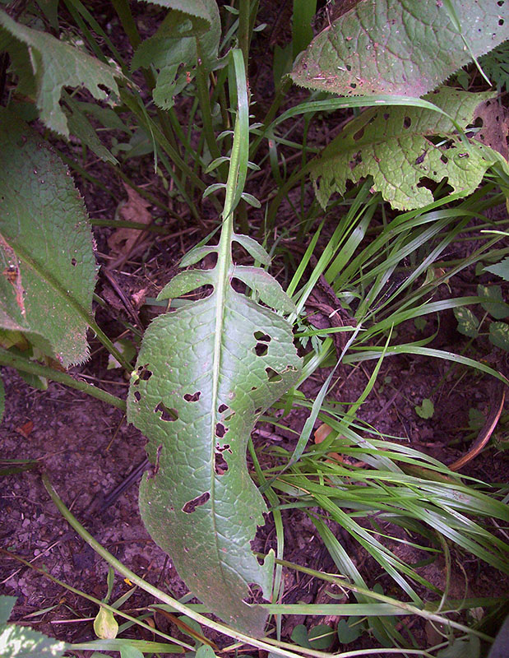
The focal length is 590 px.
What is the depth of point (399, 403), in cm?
43.1
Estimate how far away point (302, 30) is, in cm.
36.7
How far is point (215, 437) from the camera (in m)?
0.321
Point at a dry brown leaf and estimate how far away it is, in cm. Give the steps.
Location: (130, 215)
Endpoints: (119, 253), (137, 192)
Apparent size = sqrt((137 - 119)^2 + (253 - 192)^2) = 64 px
Physical size: about 5.0 cm
Depth = focal length * physical size / apparent size = 590 * 5.0 / 64 = 46.1 cm
